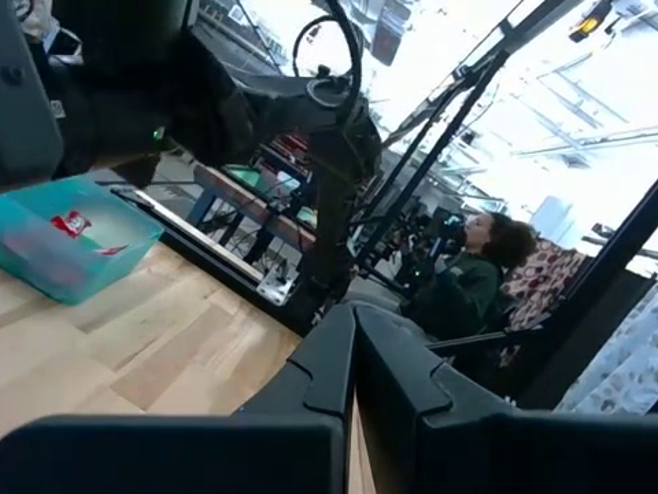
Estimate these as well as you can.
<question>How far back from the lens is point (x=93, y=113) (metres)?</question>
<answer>Approximately 0.198 m</answer>
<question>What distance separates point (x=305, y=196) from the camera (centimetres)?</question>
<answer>Approximately 205.2 cm</answer>
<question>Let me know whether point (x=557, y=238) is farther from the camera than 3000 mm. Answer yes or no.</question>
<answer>Yes</answer>
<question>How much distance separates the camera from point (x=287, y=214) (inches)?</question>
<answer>Approximately 74.0 in</answer>
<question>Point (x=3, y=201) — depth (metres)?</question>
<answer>Approximately 0.395 m</answer>
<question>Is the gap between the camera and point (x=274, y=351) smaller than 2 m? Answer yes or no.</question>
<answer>Yes</answer>
